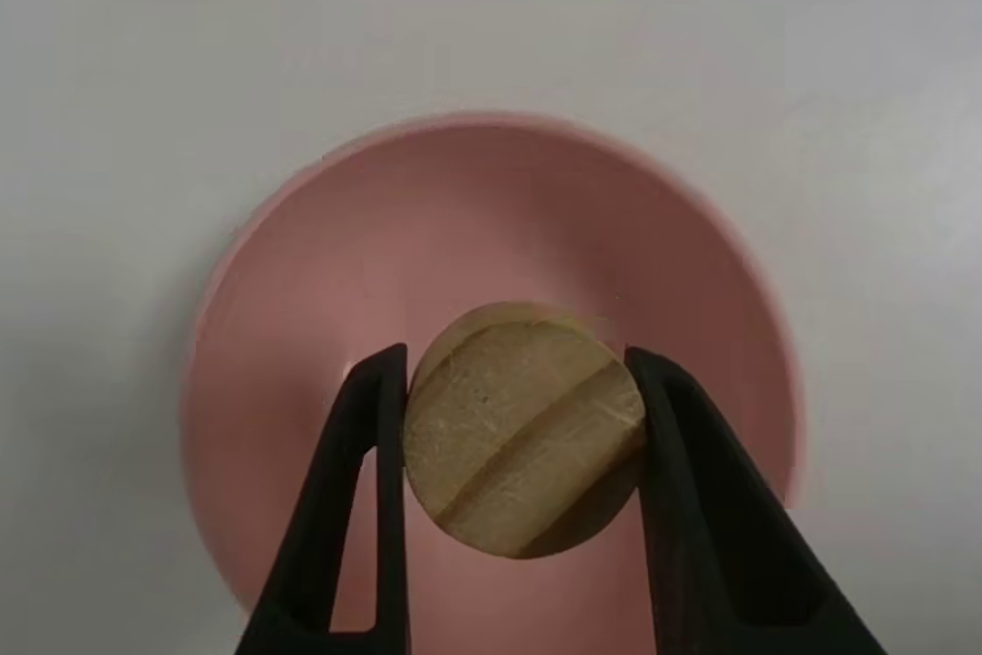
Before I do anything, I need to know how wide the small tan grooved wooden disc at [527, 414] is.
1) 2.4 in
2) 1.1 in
2)
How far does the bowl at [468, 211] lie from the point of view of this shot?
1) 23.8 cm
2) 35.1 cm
1)
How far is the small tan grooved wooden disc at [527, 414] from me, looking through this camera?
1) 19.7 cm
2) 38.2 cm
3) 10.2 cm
3)
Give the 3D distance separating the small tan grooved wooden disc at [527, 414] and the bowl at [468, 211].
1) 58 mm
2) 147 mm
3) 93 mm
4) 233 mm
2)
